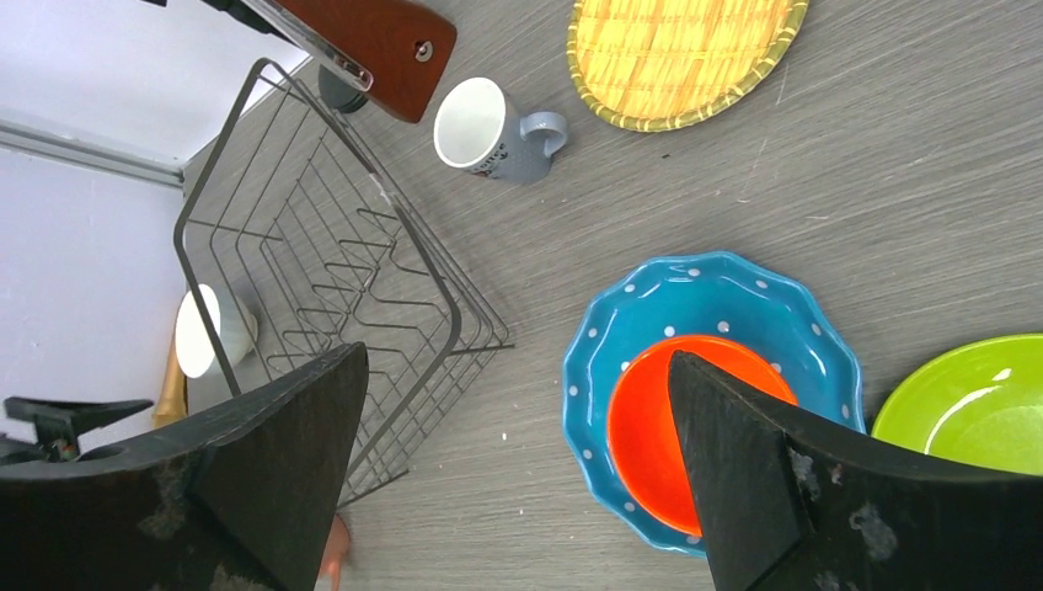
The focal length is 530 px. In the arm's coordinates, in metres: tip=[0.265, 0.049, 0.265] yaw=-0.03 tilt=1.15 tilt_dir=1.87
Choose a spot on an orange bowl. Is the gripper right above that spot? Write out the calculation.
Orange bowl: at (642, 431)
Spot straight below the gripper: (743, 374)
Gap right in the image ≈ -0.048 m
Gap up in the image ≈ -0.035 m
Image right, in the arm's axes = (cos(yaw), sin(yaw)) = (cos(-0.03), sin(-0.03)) = (1.000, -0.030)
Image up, in the arm's axes = (-sin(yaw), cos(yaw)) = (0.030, 1.000)
Move = gap right · image right + gap up · image up = -0.048 · (1.000, -0.030) + (-0.035) · (0.030, 1.000) = (-0.049, -0.034) m
New position = tip + move = (0.265, 0.049) + (-0.049, -0.034) = (0.216, 0.015) m
Length of the move = √((-0.049)² + (-0.034)²) = 0.060 m
Lined up (within 0.02 m)? 0.060 ≥ 0.02, so no
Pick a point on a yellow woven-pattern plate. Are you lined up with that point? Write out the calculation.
Yellow woven-pattern plate: at (668, 56)
Spot straight below the gripper: (743, 374)
Gap right in the image ≈ -0.035 m
Gap up in the image ≈ 0.234 m
Image right, in the arm's axes = (cos(yaw), sin(yaw)) = (cos(-0.03), sin(-0.03)) = (1.000, -0.030)
Image up, in the arm's axes = (-sin(yaw), cos(yaw)) = (0.030, 1.000)
Move = gap right · image right + gap up · image up = -0.035 · (1.000, -0.030) + 0.234 · (0.030, 1.000) = (-0.028, 0.235) m
New position = tip + move = (0.265, 0.049) + (-0.028, 0.235) = (0.237, 0.284) m
Length of the move = √((-0.028)² + 0.235²) = 0.237 m
Lined up (within 0.02 m)? 0.237 ≥ 0.02, so no
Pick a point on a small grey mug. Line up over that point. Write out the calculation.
Small grey mug: at (497, 144)
Spot straight below the gripper: (743, 374)
Gap right in the image ≈ -0.137 m
Gap up in the image ≈ 0.162 m
Image right, in the arm's axes = (cos(yaw), sin(yaw)) = (cos(-0.03), sin(-0.03)) = (1.000, -0.030)
Image up, in the arm's axes = (-sin(yaw), cos(yaw)) = (0.030, 1.000)
Move = gap right · image right + gap up · image up = -0.137 · (1.000, -0.030) + 0.162 · (0.030, 1.000) = (-0.132, 0.166) m
New position = tip + move = (0.265, 0.049) + (-0.132, 0.166) = (0.133, 0.215) m
Length of the move = √((-0.132)² + 0.166²) = 0.212 m
Lined up to begin with (within 0.02 m)? 0.212 ≥ 0.02, so no
